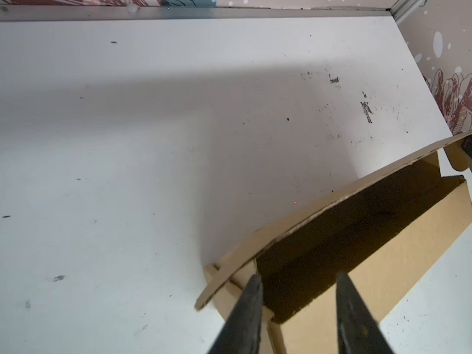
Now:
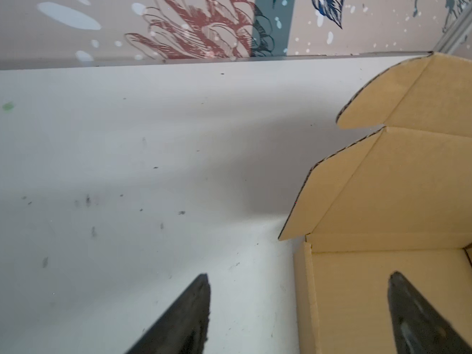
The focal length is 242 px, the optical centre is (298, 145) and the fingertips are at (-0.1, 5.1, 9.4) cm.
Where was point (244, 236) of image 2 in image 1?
[153, 292]
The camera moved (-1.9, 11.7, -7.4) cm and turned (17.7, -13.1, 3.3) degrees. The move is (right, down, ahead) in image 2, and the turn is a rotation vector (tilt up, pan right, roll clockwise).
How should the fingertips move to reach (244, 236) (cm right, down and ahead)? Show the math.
Match in image 1: (153, 292)
Lens distortion: small
Without the rotation = (153, 292) rotated by (-17.7, 13.1, -3.3) degrees = (204, 403)
Parallax in y = 403 - 236 = 167 px
Pixels from centre = 403 - 145 = 258 px
Depth = (focal length * move down - pixels from centre * move ahead) / parallax = (242 * 11.7 - 258 * (-7.4)) / 167 = (2831.4 - (-1909.2)) / 167 = 4740.6 / 167 = 28.4 cm
Right of the camera ~ -6.3 cm
Down from the camera ~ 10.0 cm
Offset = (right, down, depth) - fingertips = (-6.3, 10.0, 28.4) - (-0.1, 5.1, 9.4) = (-6.2, 4.9, 19.0) cm
Between the fingers? no
